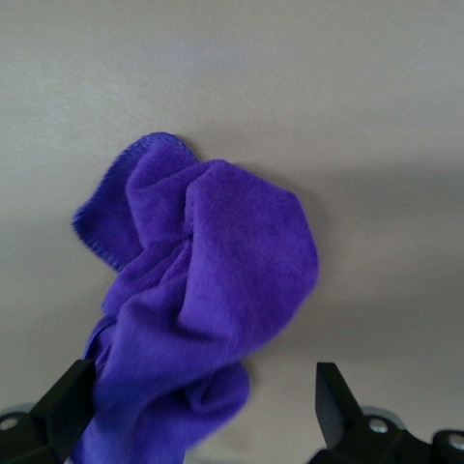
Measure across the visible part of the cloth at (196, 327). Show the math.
Actual size: about 15.2 cm
Opposite edges: (196, 157), (196, 444)
Size in the image = 444 - 157 = 287 px
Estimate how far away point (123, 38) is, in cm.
18.1
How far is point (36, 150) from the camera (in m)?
0.20
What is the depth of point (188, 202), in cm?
16.6
